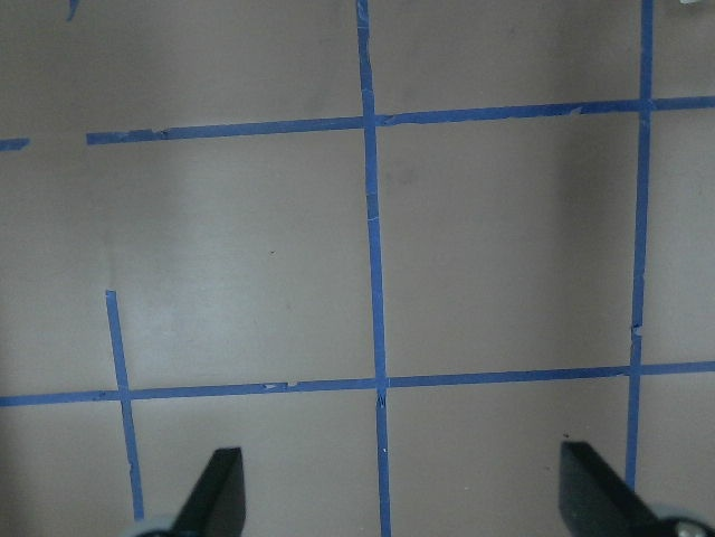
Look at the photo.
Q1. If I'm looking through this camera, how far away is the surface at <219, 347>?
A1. about 48.5 cm

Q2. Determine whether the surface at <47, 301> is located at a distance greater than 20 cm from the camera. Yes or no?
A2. yes

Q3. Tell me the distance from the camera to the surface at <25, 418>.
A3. about 50.1 cm

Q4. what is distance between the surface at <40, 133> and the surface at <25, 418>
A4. about 27.2 cm

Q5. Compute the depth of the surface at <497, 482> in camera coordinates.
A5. about 50.4 cm

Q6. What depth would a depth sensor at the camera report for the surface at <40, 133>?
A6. about 45.4 cm

